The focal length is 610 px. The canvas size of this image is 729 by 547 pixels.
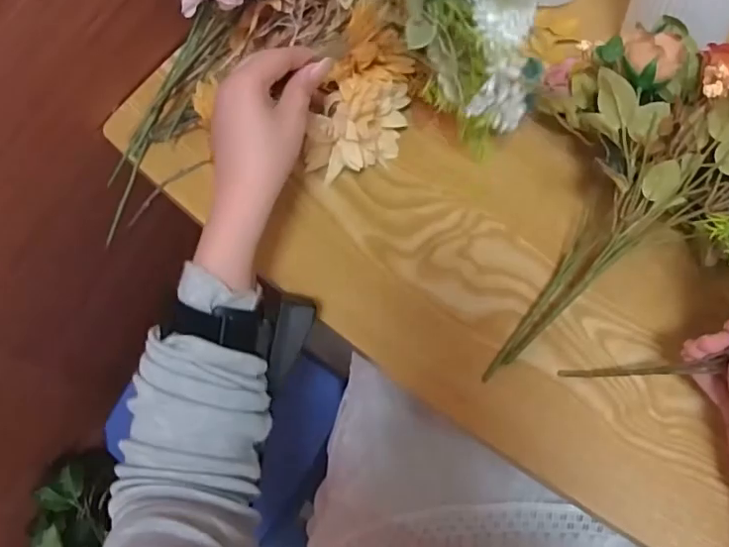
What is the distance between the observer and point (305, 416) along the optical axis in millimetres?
708

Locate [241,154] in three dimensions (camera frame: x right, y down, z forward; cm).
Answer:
(-8.3, -7.7, 39.2)

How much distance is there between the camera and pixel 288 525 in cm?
72.2

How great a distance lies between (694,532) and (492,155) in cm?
35.1

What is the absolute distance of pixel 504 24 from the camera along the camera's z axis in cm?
38.0

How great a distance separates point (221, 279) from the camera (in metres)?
0.392

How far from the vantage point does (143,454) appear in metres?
0.378

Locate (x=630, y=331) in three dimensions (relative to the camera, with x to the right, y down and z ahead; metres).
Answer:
(0.205, 0.047, 0.439)

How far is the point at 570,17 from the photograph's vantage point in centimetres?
55.7

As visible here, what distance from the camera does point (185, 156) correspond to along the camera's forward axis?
552mm

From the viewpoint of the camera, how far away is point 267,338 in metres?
0.424

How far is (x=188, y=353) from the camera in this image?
377mm

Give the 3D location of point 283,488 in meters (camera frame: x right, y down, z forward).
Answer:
(-0.106, 0.263, 0.714)
